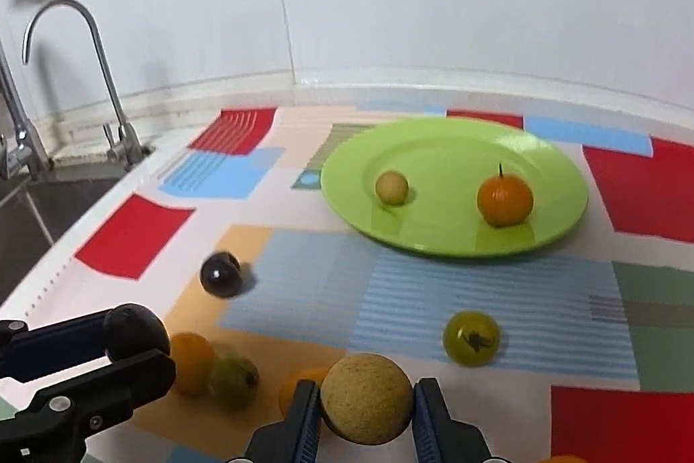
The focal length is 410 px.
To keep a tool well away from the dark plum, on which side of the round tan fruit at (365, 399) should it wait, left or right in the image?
right
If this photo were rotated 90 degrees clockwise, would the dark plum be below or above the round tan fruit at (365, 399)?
above
